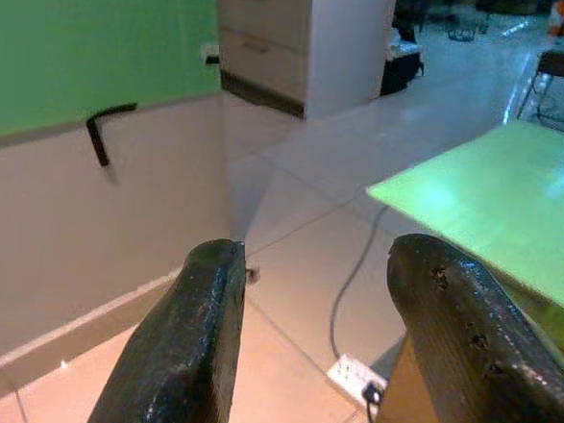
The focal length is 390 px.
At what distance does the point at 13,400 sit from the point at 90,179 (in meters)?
0.513

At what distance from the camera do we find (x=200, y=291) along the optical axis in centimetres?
7.0

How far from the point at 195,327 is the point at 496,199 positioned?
52.3 cm

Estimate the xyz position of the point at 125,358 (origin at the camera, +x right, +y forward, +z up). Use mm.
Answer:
(-25, 62, -23)

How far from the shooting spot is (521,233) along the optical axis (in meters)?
0.439

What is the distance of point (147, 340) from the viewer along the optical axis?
0.205 feet

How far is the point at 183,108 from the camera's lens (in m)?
0.834

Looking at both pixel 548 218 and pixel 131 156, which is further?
pixel 131 156

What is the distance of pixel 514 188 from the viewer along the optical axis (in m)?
0.519

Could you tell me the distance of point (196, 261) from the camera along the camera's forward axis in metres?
0.081

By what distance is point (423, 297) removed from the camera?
8.0 cm

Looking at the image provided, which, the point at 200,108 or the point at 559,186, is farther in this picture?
the point at 200,108

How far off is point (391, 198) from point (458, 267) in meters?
0.428

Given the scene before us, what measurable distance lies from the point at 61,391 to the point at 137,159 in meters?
0.532

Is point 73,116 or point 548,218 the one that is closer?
point 548,218

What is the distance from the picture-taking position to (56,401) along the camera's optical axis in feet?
2.763

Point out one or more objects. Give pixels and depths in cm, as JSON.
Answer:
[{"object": "white power strip", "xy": [354, 372], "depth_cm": 86.2}]

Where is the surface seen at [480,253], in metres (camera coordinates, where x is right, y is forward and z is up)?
(0.210, 0.407, -0.044)
